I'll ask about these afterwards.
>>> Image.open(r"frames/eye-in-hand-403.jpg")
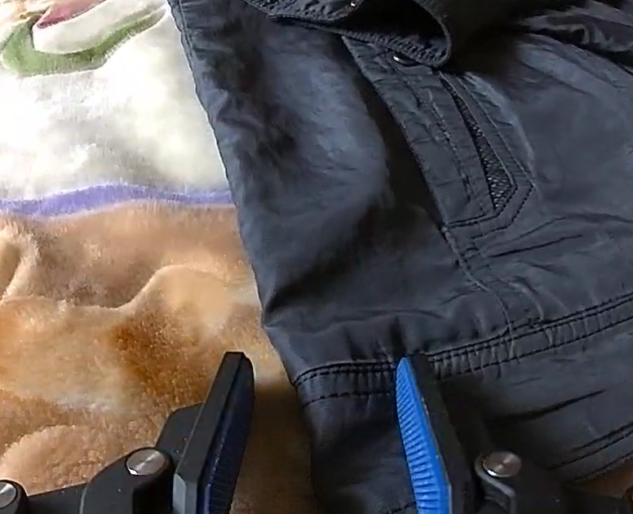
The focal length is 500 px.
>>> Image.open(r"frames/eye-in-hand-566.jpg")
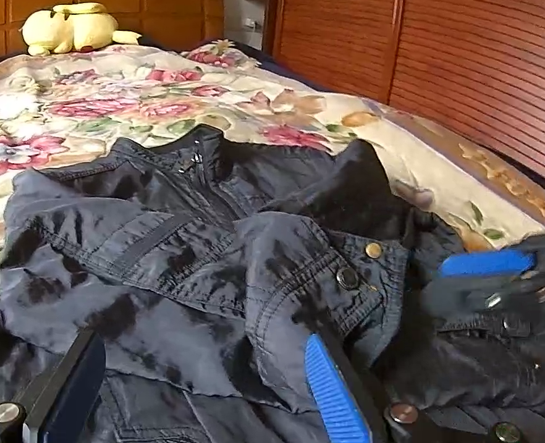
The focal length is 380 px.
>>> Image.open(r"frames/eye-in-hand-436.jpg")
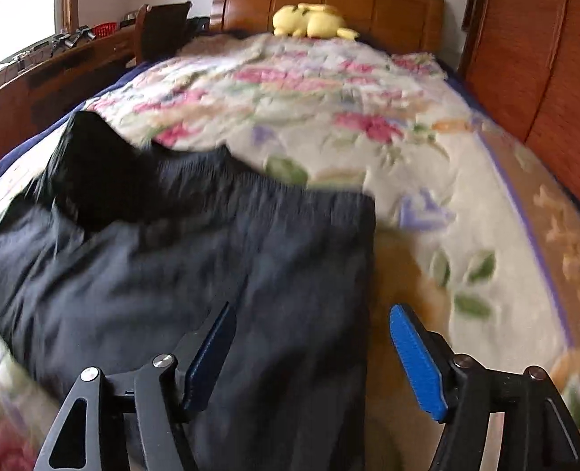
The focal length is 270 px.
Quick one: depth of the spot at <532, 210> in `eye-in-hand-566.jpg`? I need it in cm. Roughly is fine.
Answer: 56 cm
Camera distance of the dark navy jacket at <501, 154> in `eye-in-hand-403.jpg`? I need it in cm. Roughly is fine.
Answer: 19 cm
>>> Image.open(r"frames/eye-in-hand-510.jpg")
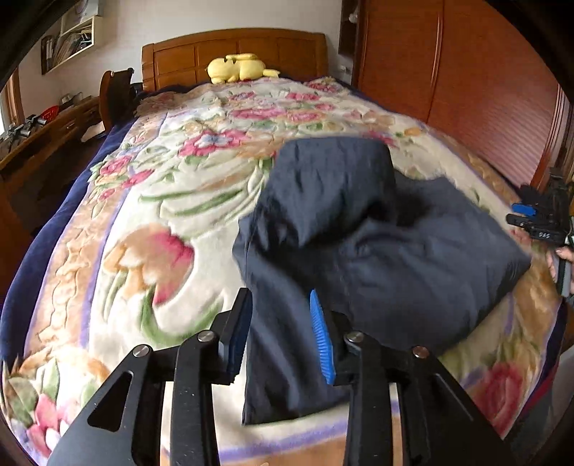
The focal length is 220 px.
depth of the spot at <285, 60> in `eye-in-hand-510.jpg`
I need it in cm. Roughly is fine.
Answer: 127 cm
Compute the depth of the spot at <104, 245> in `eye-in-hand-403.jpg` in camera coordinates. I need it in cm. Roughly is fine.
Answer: 16 cm
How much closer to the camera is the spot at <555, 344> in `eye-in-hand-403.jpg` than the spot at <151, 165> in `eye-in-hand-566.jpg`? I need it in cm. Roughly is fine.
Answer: 36 cm
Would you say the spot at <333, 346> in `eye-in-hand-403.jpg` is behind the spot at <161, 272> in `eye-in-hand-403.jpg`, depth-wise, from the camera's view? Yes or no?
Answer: no
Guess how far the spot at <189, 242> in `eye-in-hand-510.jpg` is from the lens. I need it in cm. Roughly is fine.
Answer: 30 cm
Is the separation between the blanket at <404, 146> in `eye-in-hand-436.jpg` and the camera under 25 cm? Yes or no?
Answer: no
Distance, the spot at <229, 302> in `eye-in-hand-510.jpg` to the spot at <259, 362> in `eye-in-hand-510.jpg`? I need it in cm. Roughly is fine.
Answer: 9 cm
